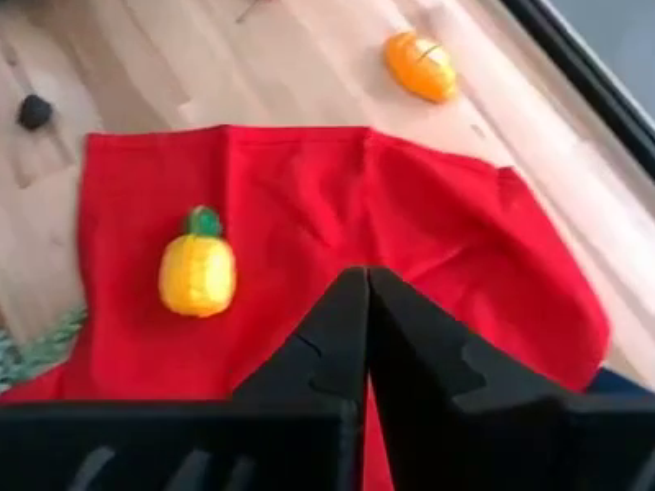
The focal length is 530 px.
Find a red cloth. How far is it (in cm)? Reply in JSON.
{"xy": [334, 198], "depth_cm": 41.6}
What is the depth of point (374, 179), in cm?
42.4
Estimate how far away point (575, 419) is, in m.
0.035
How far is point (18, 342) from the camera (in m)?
0.357
